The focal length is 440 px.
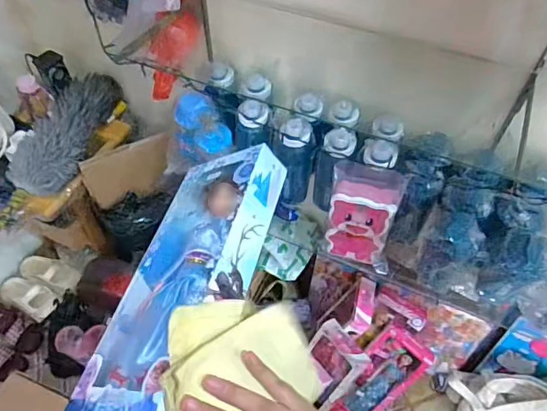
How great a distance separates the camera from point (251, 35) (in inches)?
38.43

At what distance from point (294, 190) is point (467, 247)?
374mm

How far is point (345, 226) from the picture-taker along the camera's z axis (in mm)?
885

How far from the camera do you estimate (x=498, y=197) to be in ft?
2.629

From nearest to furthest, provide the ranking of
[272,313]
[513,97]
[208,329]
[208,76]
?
[208,329]
[272,313]
[513,97]
[208,76]

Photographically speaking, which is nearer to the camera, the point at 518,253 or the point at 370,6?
the point at 518,253

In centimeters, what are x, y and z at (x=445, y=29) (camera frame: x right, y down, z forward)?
(31.4, -32.2, 80.9)

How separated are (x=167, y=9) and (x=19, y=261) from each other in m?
1.160

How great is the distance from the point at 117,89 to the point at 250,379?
110.3 cm

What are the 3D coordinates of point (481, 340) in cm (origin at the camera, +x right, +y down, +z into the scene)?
(55.5, 36.0, 118.4)

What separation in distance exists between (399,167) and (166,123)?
79.0 centimetres

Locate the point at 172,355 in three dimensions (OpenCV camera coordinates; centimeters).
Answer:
(-7.5, 11.2, 32.8)

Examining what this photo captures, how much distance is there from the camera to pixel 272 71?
100.8cm

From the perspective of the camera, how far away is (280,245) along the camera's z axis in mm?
1194

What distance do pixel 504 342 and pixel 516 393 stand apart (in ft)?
0.422

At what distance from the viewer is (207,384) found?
0.330 m

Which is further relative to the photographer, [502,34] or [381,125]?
[381,125]

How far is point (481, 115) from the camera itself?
82.7 cm

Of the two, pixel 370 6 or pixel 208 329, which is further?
pixel 370 6

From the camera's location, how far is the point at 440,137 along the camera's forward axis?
0.887 metres

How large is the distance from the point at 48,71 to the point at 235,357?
1105 mm

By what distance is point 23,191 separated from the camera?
1.072 metres

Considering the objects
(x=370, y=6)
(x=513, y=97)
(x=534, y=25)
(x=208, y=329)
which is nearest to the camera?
(x=208, y=329)
